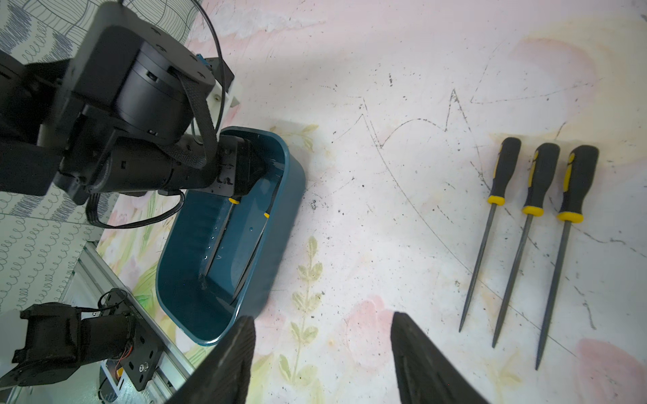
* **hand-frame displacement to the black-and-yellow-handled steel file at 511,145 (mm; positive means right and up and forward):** (178, 34, 150)
